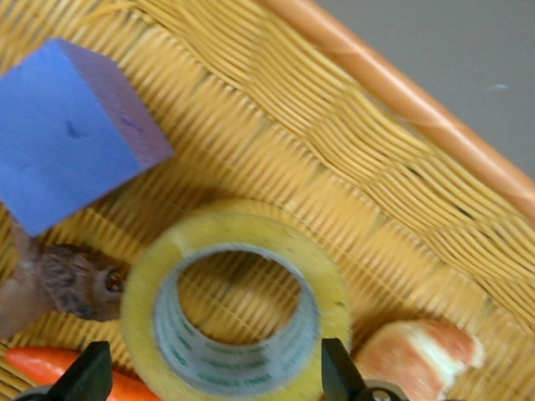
how far left right up down to get on the croissant seen at column 419, row 355
A) 11 cm to the right, 2 cm down B) 11 cm to the left, 2 cm down
Answer: A) 11 cm to the right, 2 cm down
How much approach distance remains between the fingertips and the tape seen at column 234, row 310?
A) 6 cm B) 10 cm
Answer: A) 6 cm
The croissant seen at column 419, row 355: how far in front of the fingers, along the direction the hand points?
A) 9 cm B) 4 cm C) 2 cm
Answer: C) 2 cm
